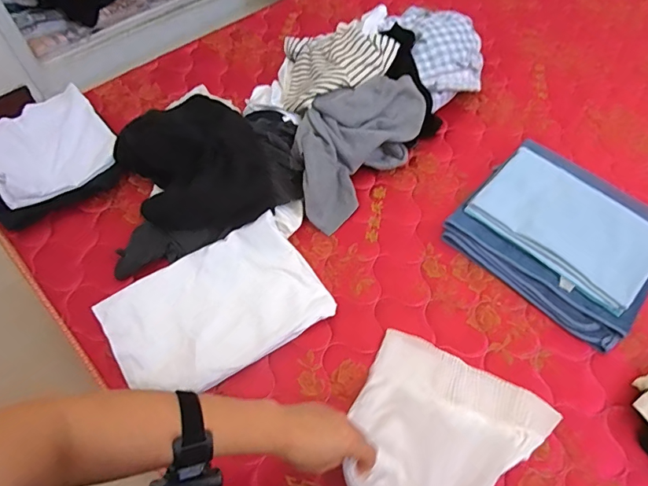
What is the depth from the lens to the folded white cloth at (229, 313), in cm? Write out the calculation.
Edge pixels: (117, 364), (309, 265)
Actual span across the view ≈ 36.4 cm
Span in the image = √((309 - 117)² + (364 - 265)²) = 216 px
Focal length ≈ 440 px
Distance from the camera = focal length · actual span / span in the image = 440 · 36.4 / 216 = 74.1 cm
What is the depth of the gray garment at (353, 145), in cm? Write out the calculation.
Edge pixels: (304, 210), (421, 94)
Actual span across the view ≈ 34.0 cm
Span in the image = √((421 - 304)² + (210 - 94)²) = 165 px
Distance from the camera = focal length · actual span / span in the image = 440 · 34.0 / 165 = 90.7 cm
